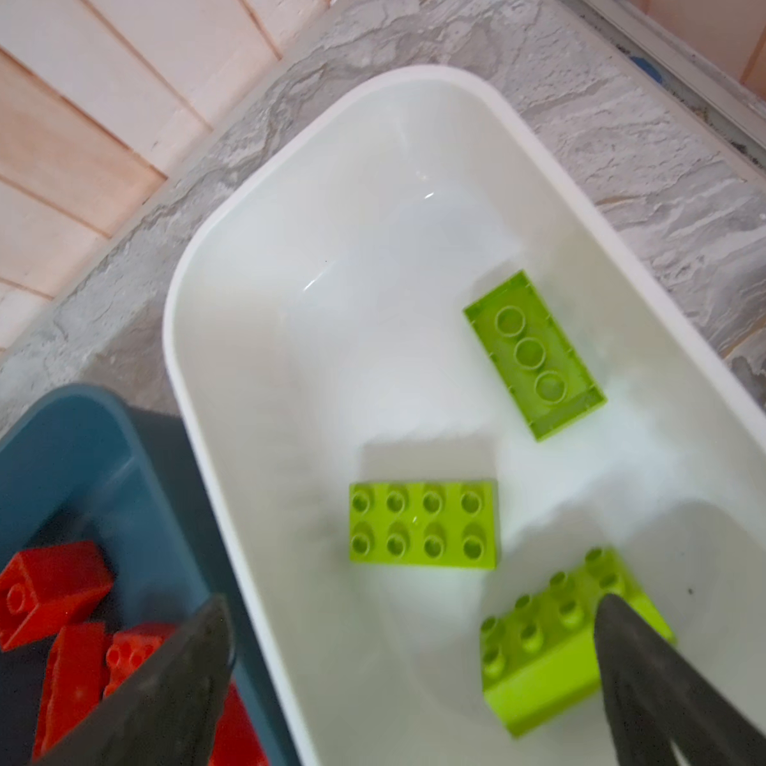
<question>Would a robot that believes the green brick at (x=549, y=381) is further left than the lime green lego at (x=417, y=522) in this view be mistaken? Return JSON.</question>
<answer>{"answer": "yes"}</answer>
<question>An arm moving in from the image's left side grabs the first object it reaches horizontally. Which is it, the lime green lego at (x=417, y=522) or the green brick at (x=549, y=381)? Return JSON.</question>
<answer>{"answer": "the lime green lego"}</answer>
